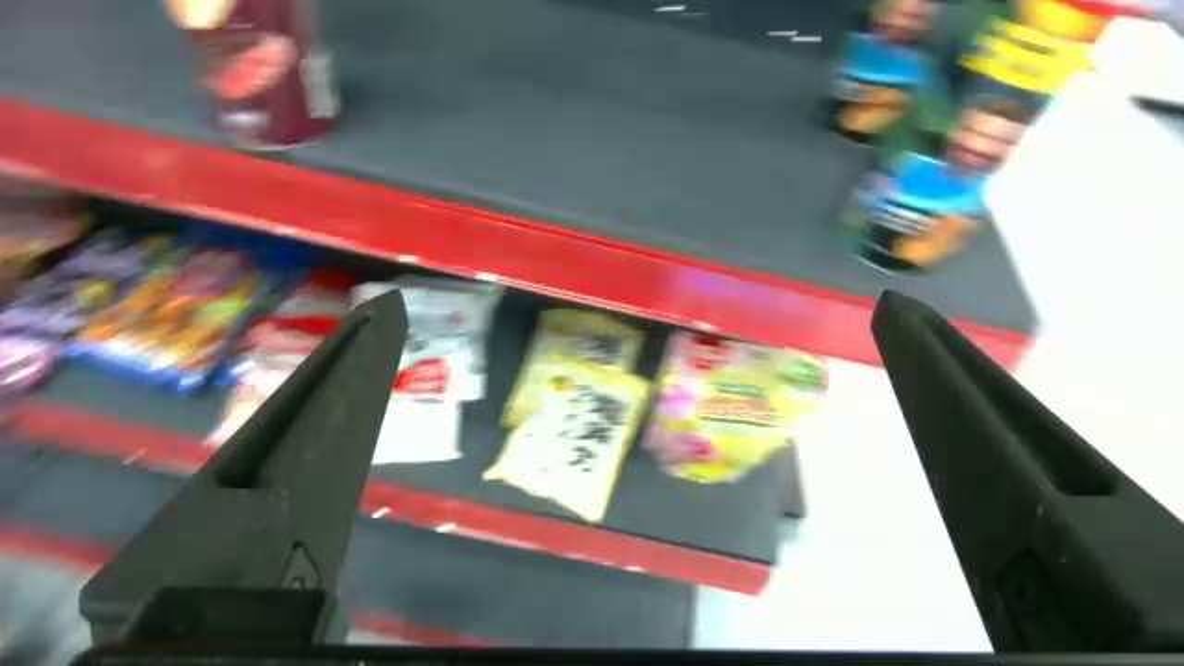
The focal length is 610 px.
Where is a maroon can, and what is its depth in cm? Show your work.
Location: (265, 63)
Edges: (202, 80), (322, 50)
Span in pixels = √((322 − 202)² + (80 − 50)²) = 124 px
True span ≈ 6.2 cm
Distance = focal length × true span ÷ span in pixels = 610 × 6.2 ÷ 124 = 30.5 cm
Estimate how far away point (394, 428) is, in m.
0.694
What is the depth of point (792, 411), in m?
0.637
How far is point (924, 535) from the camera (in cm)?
131.3
